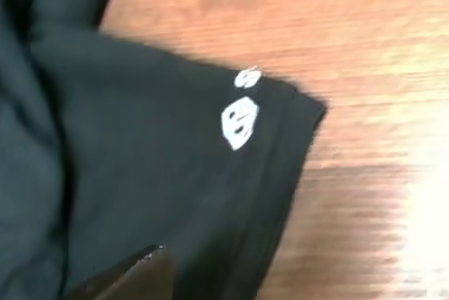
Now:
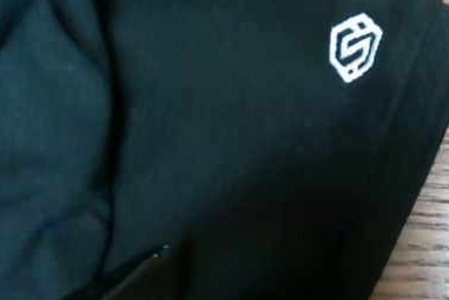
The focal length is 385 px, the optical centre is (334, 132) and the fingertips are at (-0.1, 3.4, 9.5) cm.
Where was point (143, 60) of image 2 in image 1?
[86, 141]
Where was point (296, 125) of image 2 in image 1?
[201, 182]
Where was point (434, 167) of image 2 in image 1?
[298, 204]
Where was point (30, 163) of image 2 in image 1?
[0, 226]
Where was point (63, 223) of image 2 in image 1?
[28, 270]
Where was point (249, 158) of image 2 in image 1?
[166, 210]
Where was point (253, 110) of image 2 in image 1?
[169, 175]
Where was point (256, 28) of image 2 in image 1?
[170, 115]
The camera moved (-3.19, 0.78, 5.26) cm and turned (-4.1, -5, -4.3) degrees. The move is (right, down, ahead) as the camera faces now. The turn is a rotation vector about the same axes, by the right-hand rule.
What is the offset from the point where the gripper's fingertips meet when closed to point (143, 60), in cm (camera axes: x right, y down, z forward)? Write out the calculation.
Same point in image 1: (86, 141)
Lens distortion: small
Without the rotation = (86, 141) rotated by (4.1, 5, 4.3) degrees = (132, 97)
Shift in y = 97 − 60 = 37 px
Pixels from centre = 97 − 132 = -35 px
Depth = (focal length × move down − pixels from centre × move ahead) / shift = (385 × 0.78 − (-35) × 5.26) / 37 = (300.3 − (-184.1)) / 37 = 484.4 / 37 = 13.1 cm
Right of the camera = (x − centre x) × depth / focal length = (143 − 334) × 13.1 / 385 = -6.5 cm
Down from the camera = (y − centre y) × depth / focal length = (60 − 132) × 13.1 / 385 = -2.4 cm
Offset = (right, down, depth) − fingertips = (-6.5, -2.4, 13.1) − (-0.1, 3.4, 9.5) = (-6.4, -5.8, 3.6) cm
Between the fingers? no
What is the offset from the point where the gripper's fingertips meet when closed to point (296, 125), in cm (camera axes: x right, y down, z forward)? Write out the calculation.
Same point in image 1: (201, 182)
Lens distortion: small
Without the rotation = (201, 182) rotated by (4.1, 5, 4.3) degrees = (236, 145)
Shift in x = 236 − 296 = -60 px
Pixels from centre = 236 − 334 = -98 px
Depth = (focal length × move right − pixels from centre × move ahead) / shift = (385 × (-3.19) − (-98) × 5.26) / (-60) = (-1228.15 − (-515.48)) / (-60) = -712.67 / (-60) = 11.9 cm
Right of the camera = (x − centre x) × depth / focal length = (296 − 334) × 11.9 / 385 = -1.2 cm
Down from the camera = (y − centre y) × depth / focal length = (125 − 132) × 11.9 / 385 = -0.2 cm
Offset = (right, down, depth) − fingertips = (-1.2, -0.2, 11.9) − (-0.1, 3.4, 9.5) = (-1.1, -3.6, 2.4) cm
Between the fingers? no
